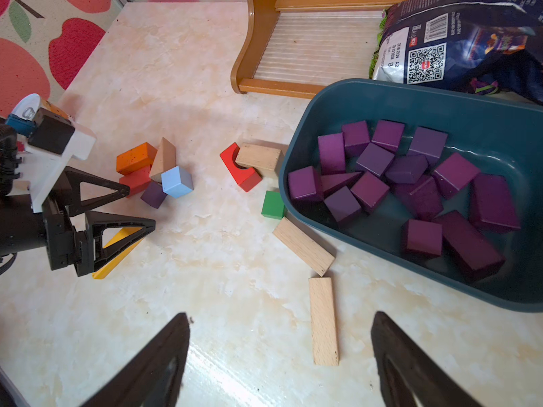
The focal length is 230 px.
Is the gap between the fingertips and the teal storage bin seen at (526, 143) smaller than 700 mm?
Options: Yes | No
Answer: Yes
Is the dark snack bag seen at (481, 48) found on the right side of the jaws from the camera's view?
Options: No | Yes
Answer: Yes
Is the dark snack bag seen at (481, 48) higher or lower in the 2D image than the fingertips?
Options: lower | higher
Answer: higher
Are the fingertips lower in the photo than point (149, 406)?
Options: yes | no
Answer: no
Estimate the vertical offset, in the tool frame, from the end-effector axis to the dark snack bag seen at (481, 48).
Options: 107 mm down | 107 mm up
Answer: 107 mm up
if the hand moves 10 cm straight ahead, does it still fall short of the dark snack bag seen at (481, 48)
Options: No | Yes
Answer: Yes
